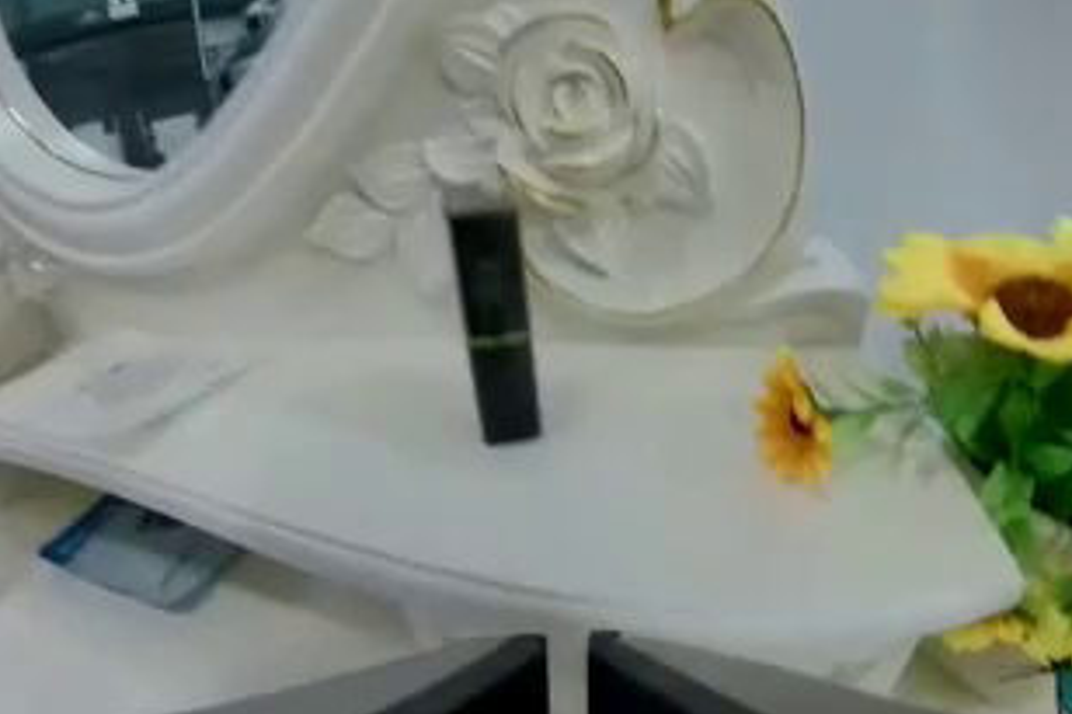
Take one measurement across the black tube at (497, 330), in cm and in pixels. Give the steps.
Real size ≈ 7.6 cm
Opposite edges: (478, 194), (514, 442)
Size in pixels = √((514 - 478)² + (442 - 194)²) = 251 px
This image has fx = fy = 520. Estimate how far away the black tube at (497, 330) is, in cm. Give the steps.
Distance from the camera = focal length · real size / size in pixels = 520 · 7.6 / 251 = 15.7 cm
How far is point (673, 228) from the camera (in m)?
0.19
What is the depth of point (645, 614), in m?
0.11
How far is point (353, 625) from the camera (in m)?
0.21
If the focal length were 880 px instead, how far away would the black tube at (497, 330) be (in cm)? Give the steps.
Distance from the camera = focal length · real size / size in pixels = 880 · 7.6 / 251 = 26.6 cm
